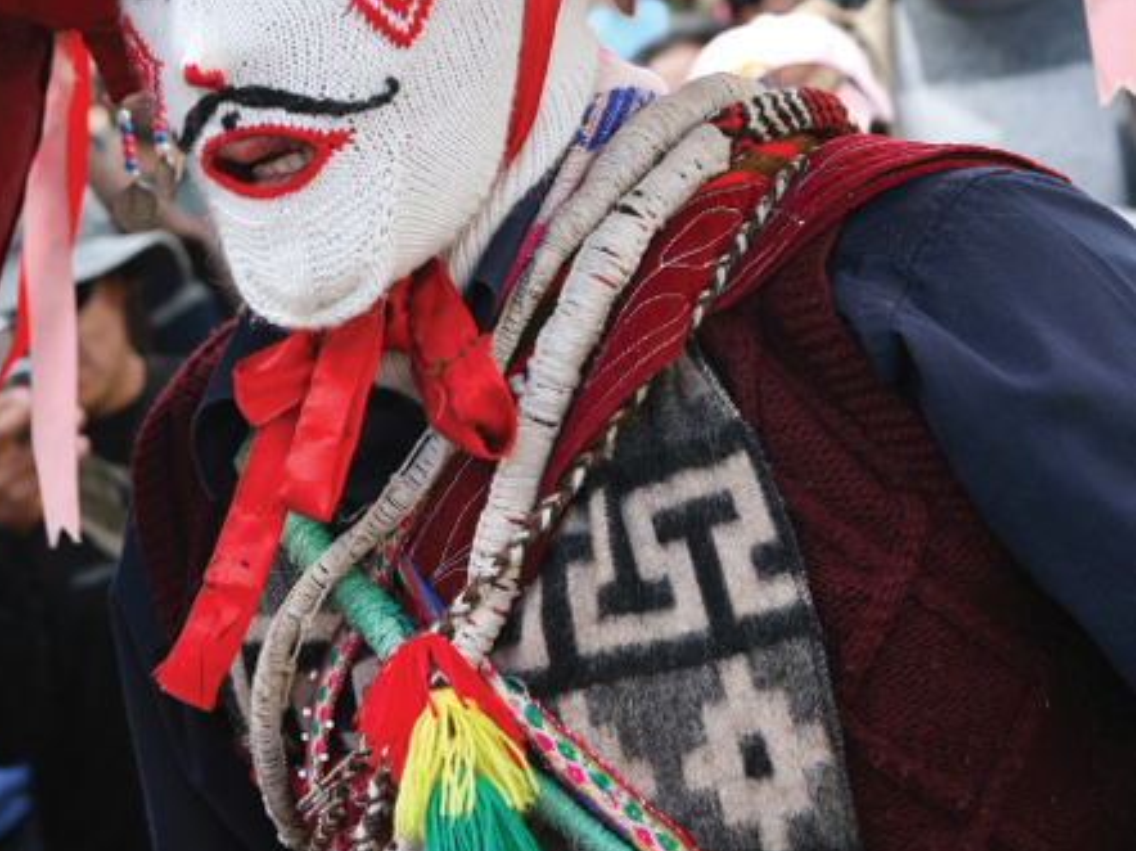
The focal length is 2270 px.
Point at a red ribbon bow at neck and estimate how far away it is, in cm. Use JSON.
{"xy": [325, 438], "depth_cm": 83.9}
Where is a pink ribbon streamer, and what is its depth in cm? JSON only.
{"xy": [57, 286], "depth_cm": 100.3}
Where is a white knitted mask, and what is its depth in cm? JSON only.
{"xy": [355, 6], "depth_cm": 81.2}
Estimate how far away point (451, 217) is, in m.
0.836
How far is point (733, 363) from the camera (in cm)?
79.2
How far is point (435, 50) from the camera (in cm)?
82.4
